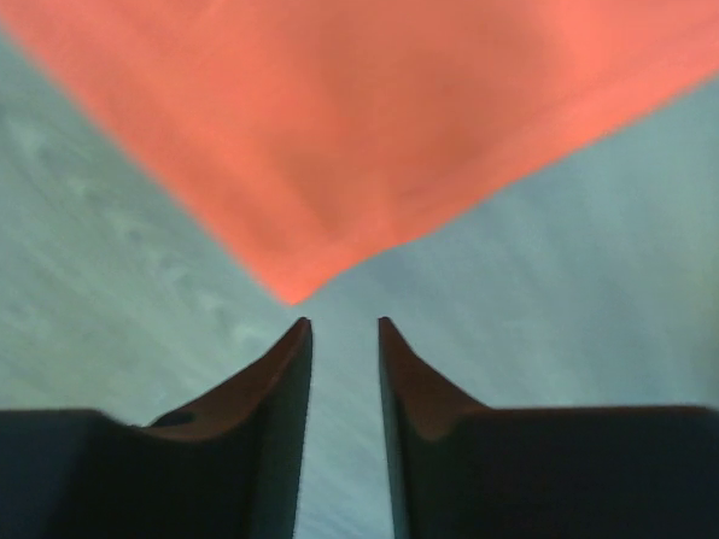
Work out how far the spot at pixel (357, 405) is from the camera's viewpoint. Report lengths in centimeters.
Looks like 25.1 cm.
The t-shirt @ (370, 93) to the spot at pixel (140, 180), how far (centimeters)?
8.5 cm or so.
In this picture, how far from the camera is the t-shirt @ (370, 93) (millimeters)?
146 mm, roughly.
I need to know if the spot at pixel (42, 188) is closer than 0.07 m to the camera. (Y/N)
N
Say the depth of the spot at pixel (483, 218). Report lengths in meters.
0.176 m from the camera.
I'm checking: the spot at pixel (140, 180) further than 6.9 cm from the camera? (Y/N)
Y
